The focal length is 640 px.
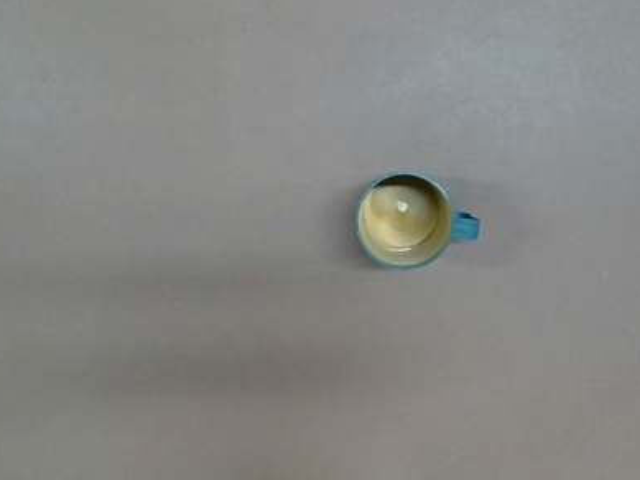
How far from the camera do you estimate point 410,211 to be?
61.8 centimetres

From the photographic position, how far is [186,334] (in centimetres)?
66.3

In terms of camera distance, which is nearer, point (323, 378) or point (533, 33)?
point (533, 33)

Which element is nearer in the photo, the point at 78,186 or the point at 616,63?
the point at 616,63

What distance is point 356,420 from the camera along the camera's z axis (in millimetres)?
655

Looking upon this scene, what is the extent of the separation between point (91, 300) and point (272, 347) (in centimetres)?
19.1

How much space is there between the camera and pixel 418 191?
61.4 centimetres

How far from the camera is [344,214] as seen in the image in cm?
62.8

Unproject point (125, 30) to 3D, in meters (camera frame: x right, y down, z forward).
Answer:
(-0.180, -0.195, 0.628)

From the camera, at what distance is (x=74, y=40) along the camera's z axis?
63.5 cm

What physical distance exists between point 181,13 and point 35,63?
0.150 metres

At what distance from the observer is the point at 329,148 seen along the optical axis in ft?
2.036

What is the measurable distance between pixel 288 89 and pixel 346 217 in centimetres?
13.3

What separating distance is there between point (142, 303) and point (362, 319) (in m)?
0.225

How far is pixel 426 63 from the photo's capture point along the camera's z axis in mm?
599

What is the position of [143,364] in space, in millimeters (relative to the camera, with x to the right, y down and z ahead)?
(-182, 130, 672)

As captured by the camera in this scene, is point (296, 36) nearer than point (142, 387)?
Yes

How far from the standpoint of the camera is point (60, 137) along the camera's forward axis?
2.131ft

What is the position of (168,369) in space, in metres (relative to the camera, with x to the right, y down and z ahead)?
(-0.157, 0.135, 0.670)

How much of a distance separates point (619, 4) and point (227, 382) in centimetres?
52.6

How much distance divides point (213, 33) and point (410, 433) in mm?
440
